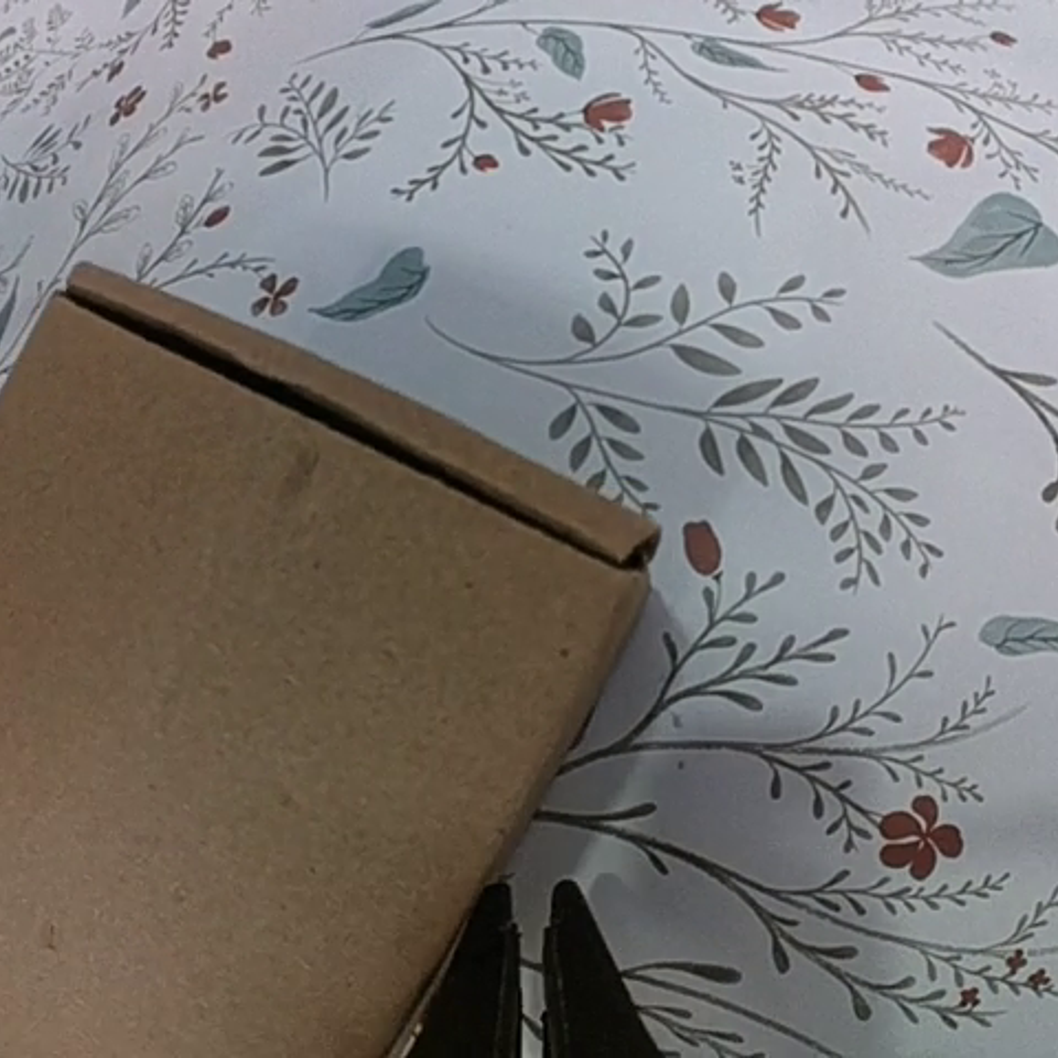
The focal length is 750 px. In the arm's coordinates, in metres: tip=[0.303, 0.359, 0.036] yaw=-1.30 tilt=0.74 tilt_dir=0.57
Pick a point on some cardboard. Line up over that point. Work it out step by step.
Cardboard: at (258, 649)
Where the gripper would land: (568, 875)
Gap right in the image ≈ -0.023 m
Gap up in the image ≈ 0.034 m
Image right, in the arm's axes = (cos(yaw), sin(yaw)) = (cos(-1.30), sin(-1.30)) = (0.267, -0.964)
Image up, in the arm's axes = (-sin(yaw), cos(yaw)) = (0.964, 0.267)
Move = gap right × image right + gap up × image up = -0.023 × (0.267, -0.964) + 0.034 × (0.964, 0.267) = (0.027, 0.031) m
Target = tip + move = (0.303, 0.359) + (0.027, 0.031) = (0.330, 0.390) m
Length of the move = √(0.027² + 0.031²) = 0.041 m
Lined up to begin with (within 0.02 m)? 0.041 ≥ 0.02, so no
